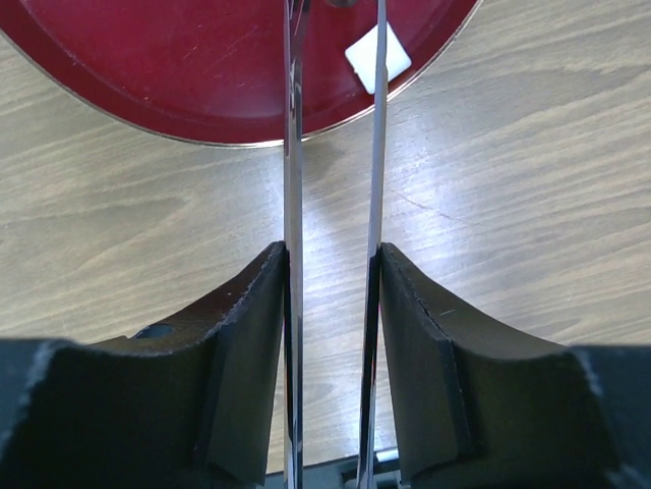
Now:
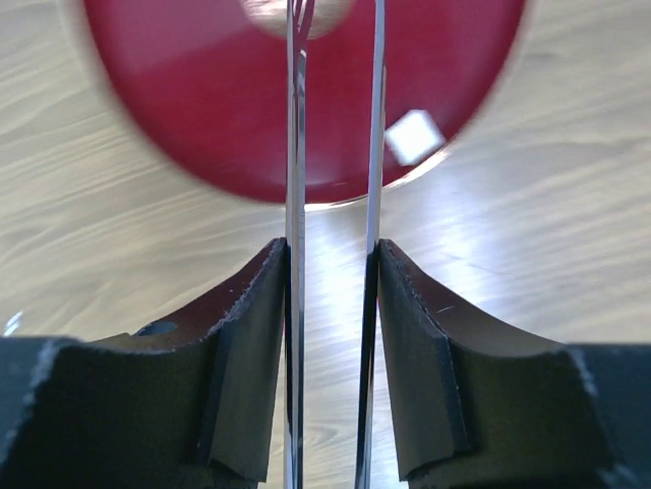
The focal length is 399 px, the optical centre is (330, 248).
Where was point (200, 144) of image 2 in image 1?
[114, 63]
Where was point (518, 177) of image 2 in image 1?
[499, 112]
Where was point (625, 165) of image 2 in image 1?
[622, 100]
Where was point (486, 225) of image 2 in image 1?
[460, 169]
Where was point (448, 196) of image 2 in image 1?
[417, 133]
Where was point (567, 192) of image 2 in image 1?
[554, 131]
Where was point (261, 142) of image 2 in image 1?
[191, 62]
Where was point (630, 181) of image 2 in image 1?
[626, 119]
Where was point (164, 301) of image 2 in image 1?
[87, 256]
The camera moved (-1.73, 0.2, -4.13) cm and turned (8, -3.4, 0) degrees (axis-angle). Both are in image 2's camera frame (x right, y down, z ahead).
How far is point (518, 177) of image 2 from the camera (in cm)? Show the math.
Same point in image 1: (499, 112)
Lens distortion: small
Corrected for the turn = (499, 112) rotated by (-8, 3.4, 0) degrees = (521, 169)
Shift in y = 169 - 177 = -8 px, too small to triangulate
Estimated depth ≈ 28.9 cm
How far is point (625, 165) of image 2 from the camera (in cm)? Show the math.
Same point in image 1: (622, 100)
Lens distortion: small
Corrected for the turn = (622, 100) rotated by (-8, 3.4, 0) degrees = (647, 155)
Shift in x = 647 - 625 = 22 px
Pixels from centre = 647 - 330 = 317 px
Depth = (focal length × move right - pixels from centre × move ahead) / shift = (399 × (-1.73) - 317 × (-4.13)) / 22 = (-690.27 - (-1309.21)) / 22 = 618.94 / 22 = 28.1 cm
